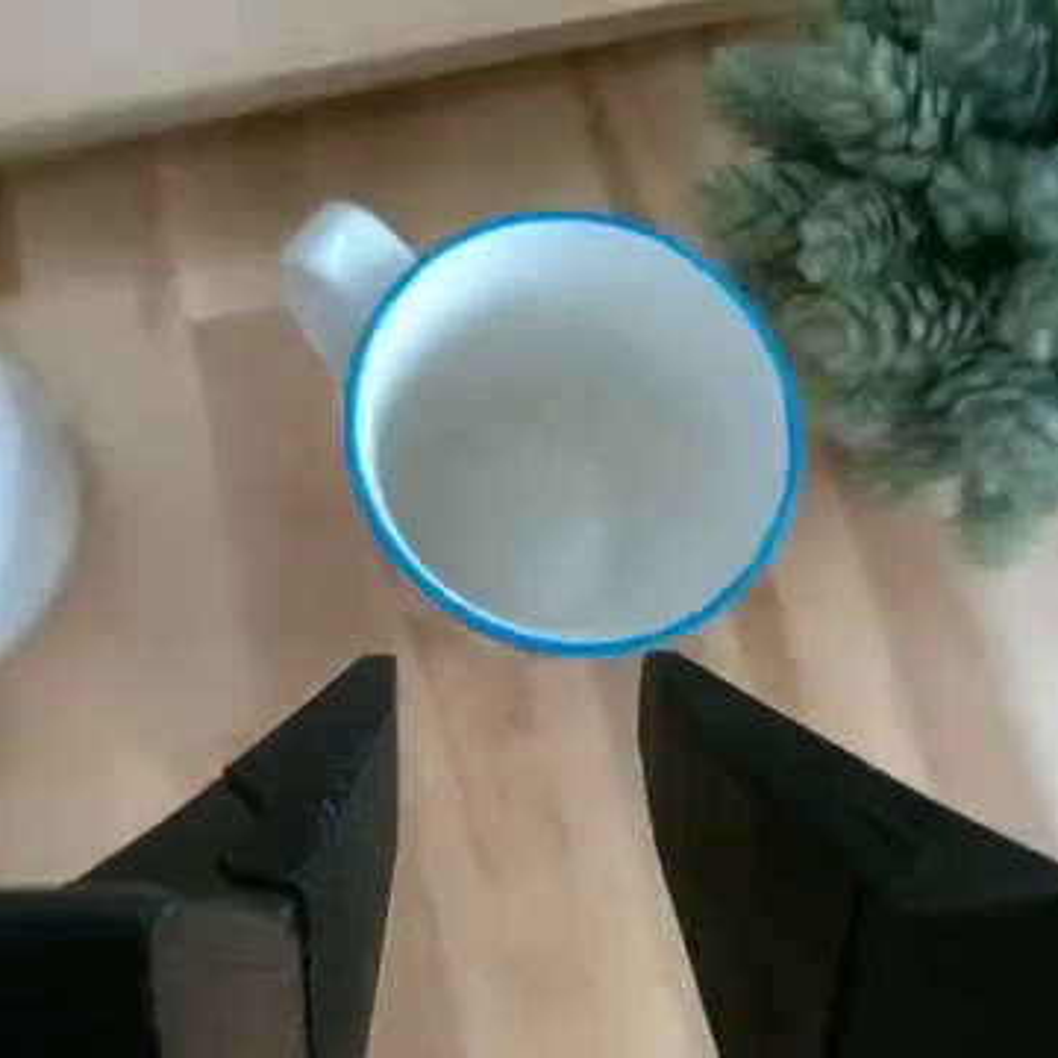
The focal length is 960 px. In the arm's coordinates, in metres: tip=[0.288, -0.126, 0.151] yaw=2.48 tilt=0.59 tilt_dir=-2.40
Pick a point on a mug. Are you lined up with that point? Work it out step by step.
Mug: pixel (553, 357)
Going straight down, the gripper lands at: (410, 726)
Offset right in the image ~ 0.023 m
Offset up in the image ~ 0.076 m
Image right, in the arm's axes = (cos(yaw), sin(yaw)) = (cos(2.48), sin(2.48)) = (-0.789, 0.614)
Image up, in the arm's axes = (-sin(yaw), cos(yaw)) = (-0.614, -0.789)
Move = offset right * image right + offset up * image up = 0.023 * (-0.789, 0.614) + 0.076 * (-0.614, -0.789) = (-0.065, -0.046) m
New position = tip + move = (0.288, -0.126) + (-0.065, -0.046) = (0.223, -0.172) m
Distance to move = sqrt((-0.065)**2 + (-0.046)**2) = 0.080 m
Lined up (within 0.02 m)? 0.080 >= 0.02, so no
